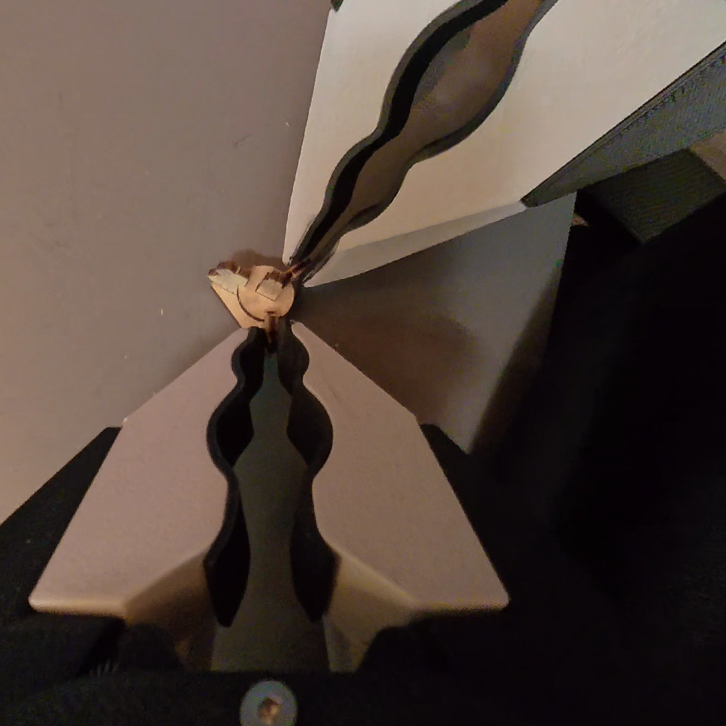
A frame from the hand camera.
### Find the distance between the spot at pixel (70,113) and the camera. In meters, please. Number only.
0.14

### how far apart the spot at pixel (216,114) and the grey table @ (11,50)
In meters, please. Number only.
0.06

### In this picture, how far from the camera is the grey table @ (11,50)? In meters, please. Number only.
0.13

